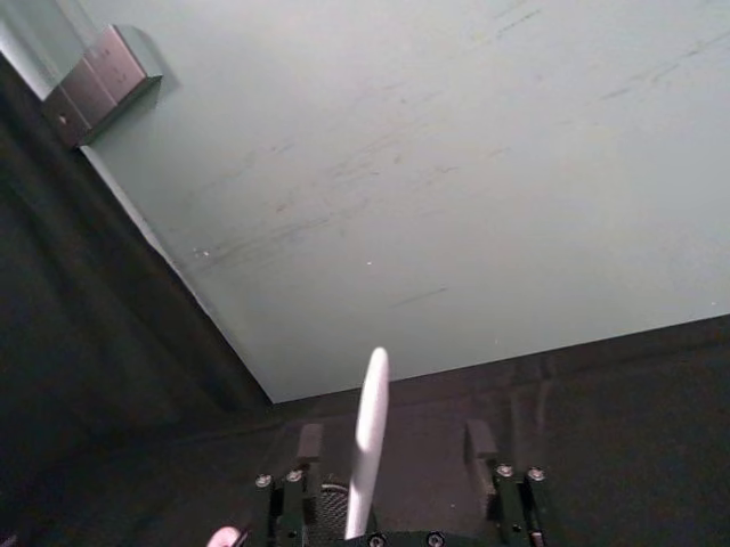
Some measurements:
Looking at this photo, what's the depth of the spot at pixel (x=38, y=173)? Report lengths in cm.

82.7 cm or so.

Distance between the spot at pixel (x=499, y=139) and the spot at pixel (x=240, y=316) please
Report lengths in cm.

Just about 64.3 cm.

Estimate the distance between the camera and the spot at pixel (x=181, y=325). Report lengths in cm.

About 95.1 cm.

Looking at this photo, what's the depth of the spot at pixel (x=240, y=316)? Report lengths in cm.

It's 97.9 cm away.

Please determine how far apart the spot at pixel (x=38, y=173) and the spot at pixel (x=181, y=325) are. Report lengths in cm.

It comes to 38.9 cm.

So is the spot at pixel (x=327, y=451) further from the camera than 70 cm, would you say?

No.

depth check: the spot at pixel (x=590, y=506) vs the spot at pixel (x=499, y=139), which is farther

The more distant is the spot at pixel (x=499, y=139).

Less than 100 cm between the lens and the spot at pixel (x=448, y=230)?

Yes.

